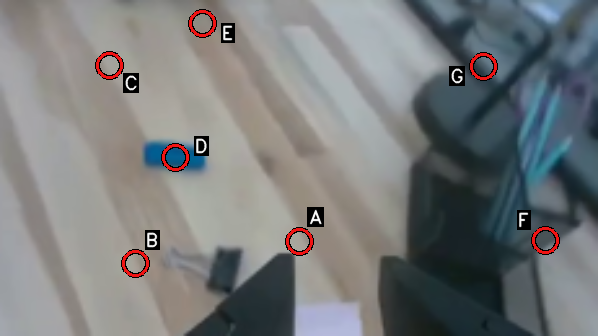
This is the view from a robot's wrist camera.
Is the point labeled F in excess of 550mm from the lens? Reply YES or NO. NO
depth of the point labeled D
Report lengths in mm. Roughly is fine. 378
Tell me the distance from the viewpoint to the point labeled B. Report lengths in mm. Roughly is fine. 316
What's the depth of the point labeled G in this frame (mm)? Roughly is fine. 664
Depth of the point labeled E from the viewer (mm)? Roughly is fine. 511
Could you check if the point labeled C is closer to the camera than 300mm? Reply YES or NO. NO
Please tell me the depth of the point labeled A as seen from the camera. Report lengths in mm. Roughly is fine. 381
